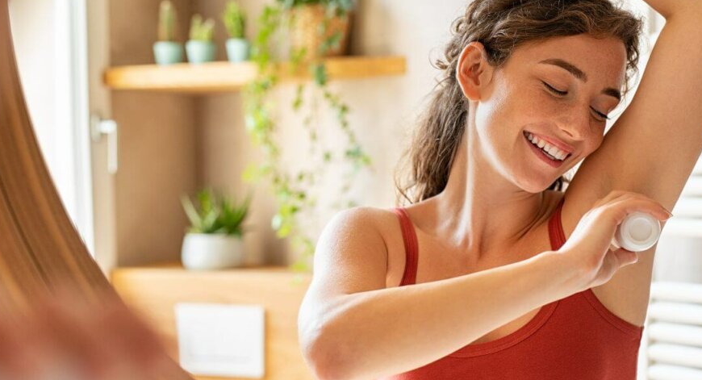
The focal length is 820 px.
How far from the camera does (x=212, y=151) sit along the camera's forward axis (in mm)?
2258

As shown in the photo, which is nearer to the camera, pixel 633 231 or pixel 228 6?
pixel 633 231

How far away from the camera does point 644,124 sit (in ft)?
2.63

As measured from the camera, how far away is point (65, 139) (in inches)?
79.5

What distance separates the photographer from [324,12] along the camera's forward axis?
6.20 ft

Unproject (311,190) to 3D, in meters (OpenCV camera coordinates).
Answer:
(-0.10, 0.00, 2.04)

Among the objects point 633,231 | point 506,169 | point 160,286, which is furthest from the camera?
point 160,286

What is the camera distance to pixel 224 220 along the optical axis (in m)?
2.03

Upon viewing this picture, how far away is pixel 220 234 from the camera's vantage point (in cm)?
202

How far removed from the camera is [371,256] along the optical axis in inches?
33.5

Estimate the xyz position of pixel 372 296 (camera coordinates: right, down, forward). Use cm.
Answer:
(2, 9, 66)

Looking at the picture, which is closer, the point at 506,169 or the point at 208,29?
the point at 506,169

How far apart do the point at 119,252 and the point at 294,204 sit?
481 millimetres

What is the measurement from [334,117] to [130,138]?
55cm

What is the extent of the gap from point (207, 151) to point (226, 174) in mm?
96

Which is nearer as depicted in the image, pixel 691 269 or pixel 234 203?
pixel 691 269

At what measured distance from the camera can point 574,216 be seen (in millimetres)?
914

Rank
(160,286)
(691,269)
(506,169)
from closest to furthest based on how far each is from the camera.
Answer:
(506,169), (691,269), (160,286)

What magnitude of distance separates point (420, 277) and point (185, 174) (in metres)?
1.46

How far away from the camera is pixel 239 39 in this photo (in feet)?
6.53

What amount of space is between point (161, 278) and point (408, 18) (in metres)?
0.84

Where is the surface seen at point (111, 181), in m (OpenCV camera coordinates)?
(-0.60, -0.02, 2.07)

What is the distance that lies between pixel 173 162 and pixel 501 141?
154 centimetres
